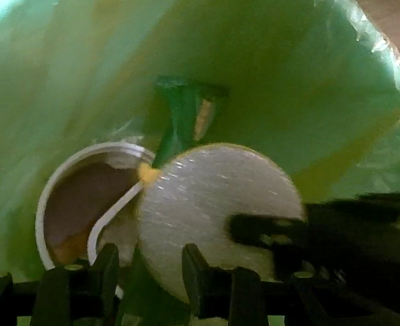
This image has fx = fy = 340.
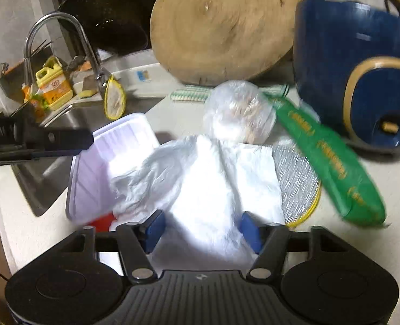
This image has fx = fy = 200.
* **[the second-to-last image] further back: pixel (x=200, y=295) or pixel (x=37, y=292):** pixel (x=200, y=295)
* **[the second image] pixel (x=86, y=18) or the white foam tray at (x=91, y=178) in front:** white foam tray at (x=91, y=178)
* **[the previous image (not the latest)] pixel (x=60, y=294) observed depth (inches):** 3
